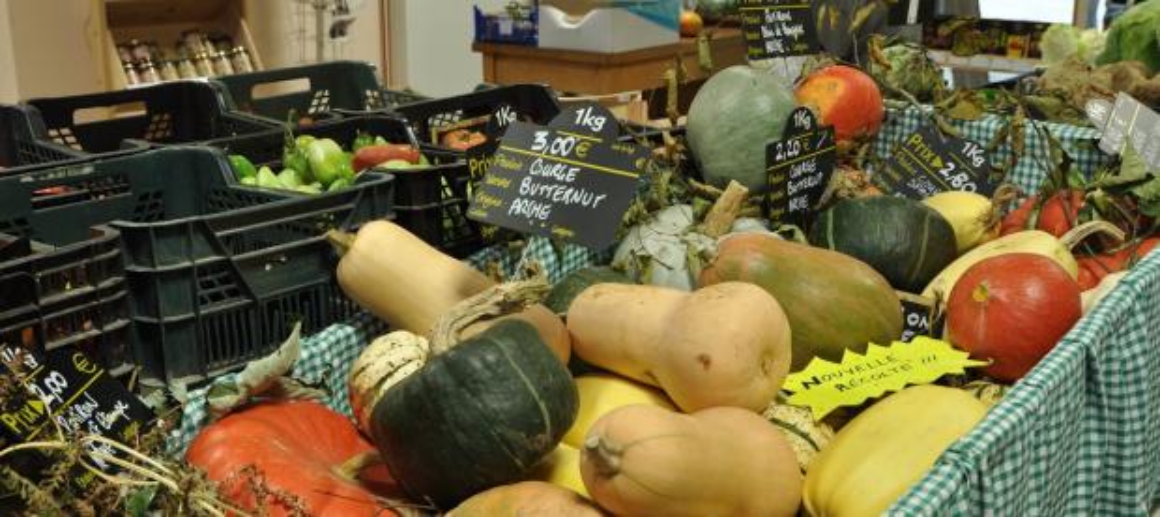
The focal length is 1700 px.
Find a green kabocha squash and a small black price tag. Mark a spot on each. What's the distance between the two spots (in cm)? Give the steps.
Green kabocha squash: pixel (476, 414), depth ≈ 167.0 cm
Small black price tag: pixel (560, 182), depth ≈ 210.8 cm
Offset in the image plane ≈ 25.9 cm
Depth offset = 210.8 - 167.0 = 43.8 cm
Straight-line distance = √(offset in the image plane² + depth offset²) = √(25.9² + 43.8²) = 50.9 cm
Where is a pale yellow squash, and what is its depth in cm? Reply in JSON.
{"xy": [421, 283], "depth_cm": 199.9}
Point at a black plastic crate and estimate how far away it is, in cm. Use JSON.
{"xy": [412, 188], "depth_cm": 216.8}
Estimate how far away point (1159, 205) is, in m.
2.37
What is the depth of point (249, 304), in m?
1.98
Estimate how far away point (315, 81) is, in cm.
295.1
